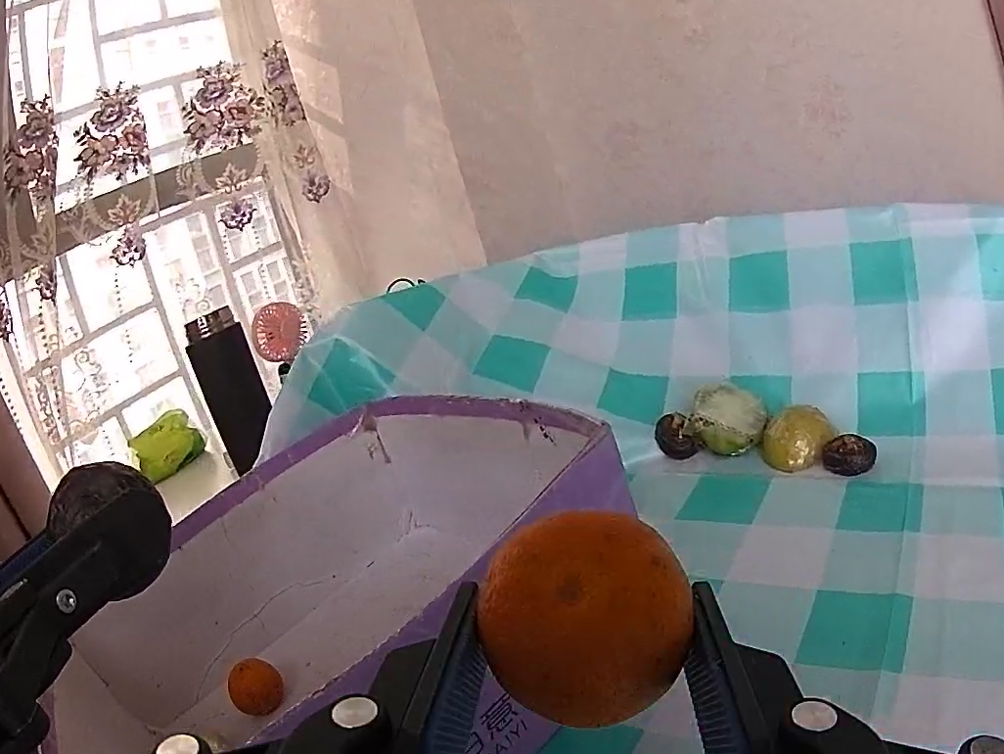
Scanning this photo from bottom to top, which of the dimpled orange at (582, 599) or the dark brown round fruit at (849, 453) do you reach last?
the dark brown round fruit
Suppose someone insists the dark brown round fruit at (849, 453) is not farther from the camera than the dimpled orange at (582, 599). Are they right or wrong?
wrong
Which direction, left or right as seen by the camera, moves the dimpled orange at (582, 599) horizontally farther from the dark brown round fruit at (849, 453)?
left
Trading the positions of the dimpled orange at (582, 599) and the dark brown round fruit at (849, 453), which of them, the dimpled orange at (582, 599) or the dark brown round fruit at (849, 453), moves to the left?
the dark brown round fruit
